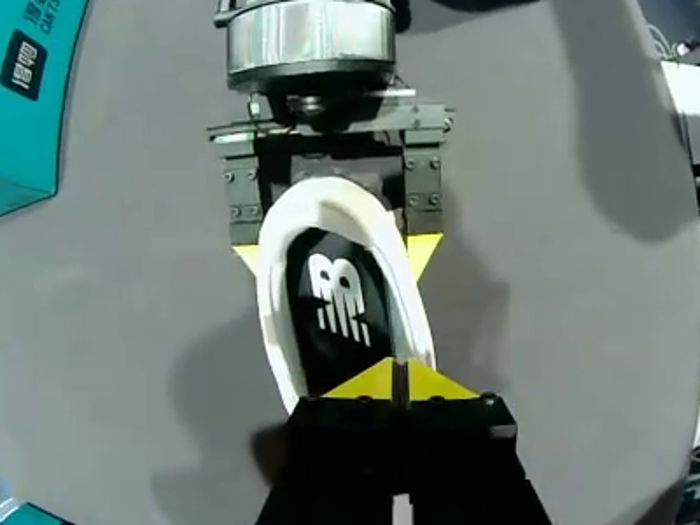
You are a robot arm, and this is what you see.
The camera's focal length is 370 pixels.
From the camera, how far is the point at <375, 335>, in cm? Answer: 22.1
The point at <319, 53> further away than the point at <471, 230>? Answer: nope
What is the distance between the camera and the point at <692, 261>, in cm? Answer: 24.2
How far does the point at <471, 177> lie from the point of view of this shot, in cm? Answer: 25.3
